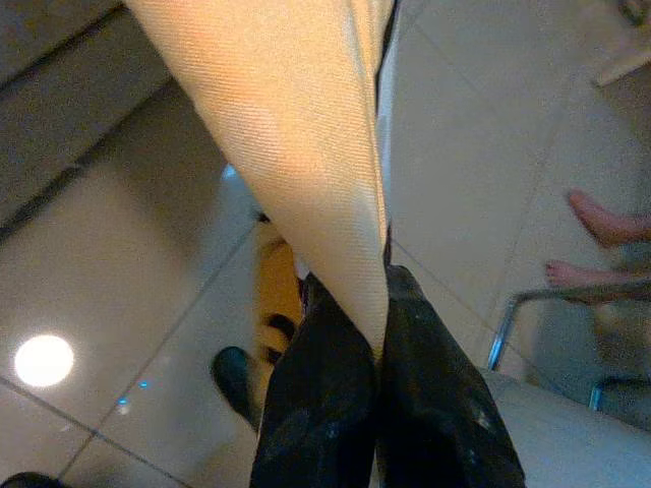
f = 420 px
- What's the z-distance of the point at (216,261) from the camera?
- The distance from the camera to the point at (216,261) is 668 mm.
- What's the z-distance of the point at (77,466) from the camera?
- The distance from the camera to the point at (77,466) is 547 mm.
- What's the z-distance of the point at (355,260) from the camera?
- The distance from the camera to the point at (355,260) is 65 mm.
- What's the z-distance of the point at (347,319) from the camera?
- The distance from the camera to the point at (347,319) is 67 mm.
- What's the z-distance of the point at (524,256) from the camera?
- The distance from the camera to the point at (524,256) is 1027 mm.
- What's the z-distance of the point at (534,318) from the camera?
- The distance from the camera to the point at (534,318) is 1023 mm.
